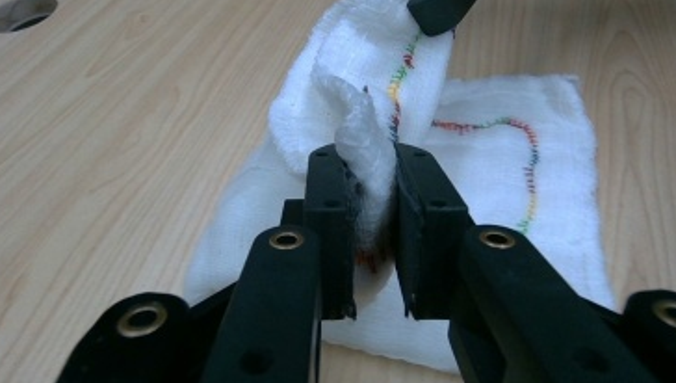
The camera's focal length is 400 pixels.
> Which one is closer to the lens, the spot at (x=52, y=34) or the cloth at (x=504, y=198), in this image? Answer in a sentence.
Of the spot at (x=52, y=34) and the cloth at (x=504, y=198), nearest the camera position is the cloth at (x=504, y=198).
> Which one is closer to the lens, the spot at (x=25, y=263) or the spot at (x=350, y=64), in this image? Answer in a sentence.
Of the spot at (x=25, y=263) and the spot at (x=350, y=64), nearest the camera position is the spot at (x=350, y=64).
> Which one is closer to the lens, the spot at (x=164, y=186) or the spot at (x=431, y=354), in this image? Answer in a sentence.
Of the spot at (x=164, y=186) and the spot at (x=431, y=354), nearest the camera position is the spot at (x=431, y=354).
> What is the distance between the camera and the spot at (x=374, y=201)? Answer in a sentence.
Seen from the camera, the spot at (x=374, y=201) lies at a depth of 0.095 meters.
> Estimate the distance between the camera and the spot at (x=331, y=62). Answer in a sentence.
The depth of the spot at (x=331, y=62) is 0.113 meters.
